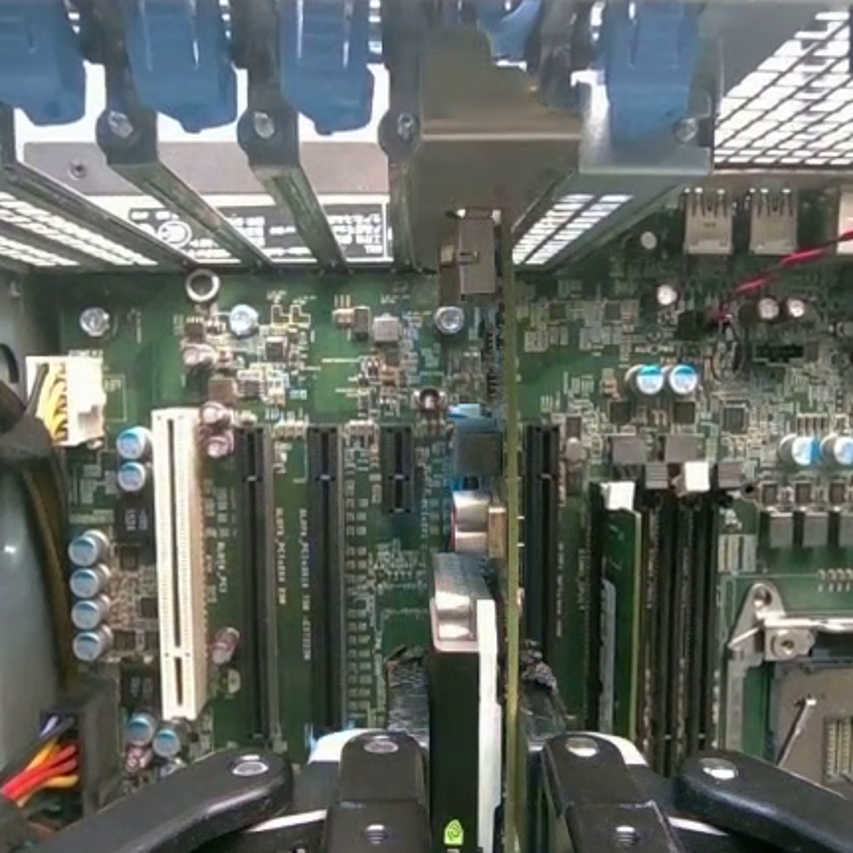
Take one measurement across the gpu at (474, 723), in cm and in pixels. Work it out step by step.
Real size ≈ 1.2 cm
Opposite edges: (430, 725), (501, 723)
Apparent size = sqrt((501 - 430)^2 + (725 - 723)^2) = 71 px
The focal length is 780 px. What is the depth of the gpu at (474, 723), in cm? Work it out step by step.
Distance from the camera = focal length * real size / apparent size = 780 * 1.2 / 71 = 13.2 cm
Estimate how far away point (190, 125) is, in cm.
10.6
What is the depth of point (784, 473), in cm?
22.8
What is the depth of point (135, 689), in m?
0.22
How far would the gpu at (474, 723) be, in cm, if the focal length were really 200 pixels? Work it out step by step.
Distance from the camera = focal length * real size / apparent size = 200 * 1.2 / 71 = 3.4 cm
